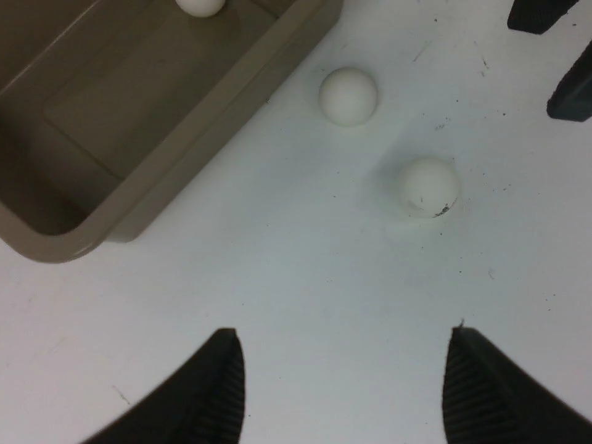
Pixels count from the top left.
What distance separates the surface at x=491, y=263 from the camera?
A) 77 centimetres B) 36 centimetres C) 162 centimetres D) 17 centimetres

B

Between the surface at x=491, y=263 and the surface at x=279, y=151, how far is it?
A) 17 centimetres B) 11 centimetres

A

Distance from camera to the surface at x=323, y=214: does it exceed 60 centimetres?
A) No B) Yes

A

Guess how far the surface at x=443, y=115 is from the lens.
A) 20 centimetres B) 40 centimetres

B

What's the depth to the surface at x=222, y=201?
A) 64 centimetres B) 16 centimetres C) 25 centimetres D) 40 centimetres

D

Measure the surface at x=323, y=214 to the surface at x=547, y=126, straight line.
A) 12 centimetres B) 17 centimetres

B

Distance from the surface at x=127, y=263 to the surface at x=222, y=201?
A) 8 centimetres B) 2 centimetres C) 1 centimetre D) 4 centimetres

A

